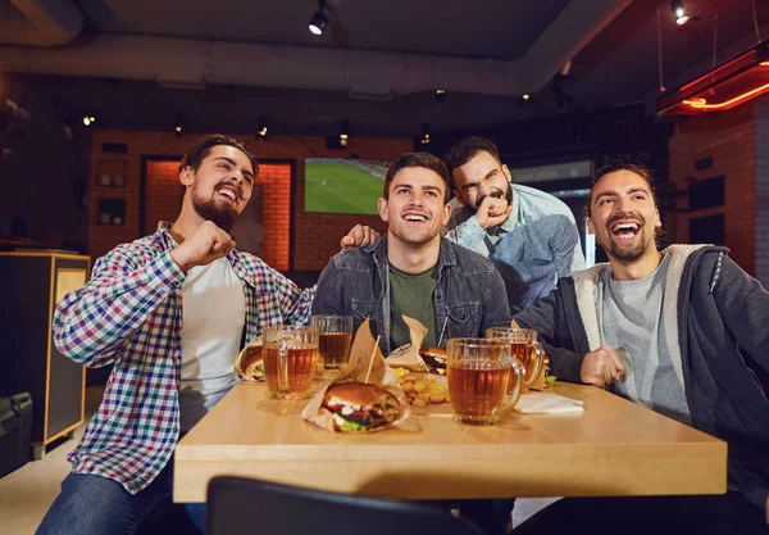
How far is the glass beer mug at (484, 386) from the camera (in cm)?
99.5
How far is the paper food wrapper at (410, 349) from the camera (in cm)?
147.7
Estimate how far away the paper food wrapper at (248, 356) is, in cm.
136.3
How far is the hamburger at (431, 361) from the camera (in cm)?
149.3
